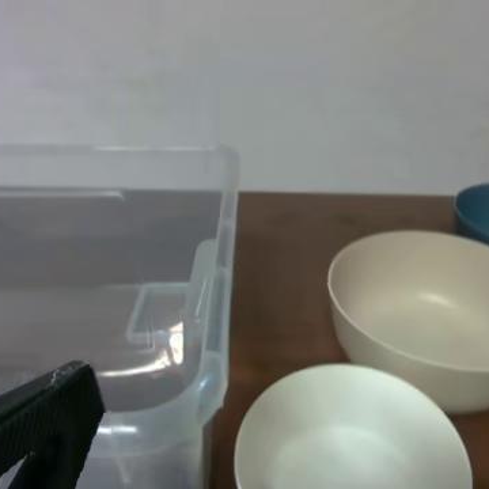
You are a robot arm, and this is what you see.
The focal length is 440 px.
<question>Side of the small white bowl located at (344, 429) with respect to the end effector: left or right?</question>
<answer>right</answer>
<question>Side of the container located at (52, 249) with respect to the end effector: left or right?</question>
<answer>left</answer>
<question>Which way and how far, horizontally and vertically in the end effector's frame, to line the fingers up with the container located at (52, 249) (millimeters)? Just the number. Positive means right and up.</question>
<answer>[-218, -91]</answer>
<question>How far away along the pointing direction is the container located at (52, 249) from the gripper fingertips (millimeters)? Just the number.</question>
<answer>268</answer>
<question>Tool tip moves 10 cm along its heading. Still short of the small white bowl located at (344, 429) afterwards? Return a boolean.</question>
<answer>True</answer>
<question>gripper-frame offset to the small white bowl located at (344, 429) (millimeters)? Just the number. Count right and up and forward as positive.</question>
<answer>[25, -148, 129]</answer>
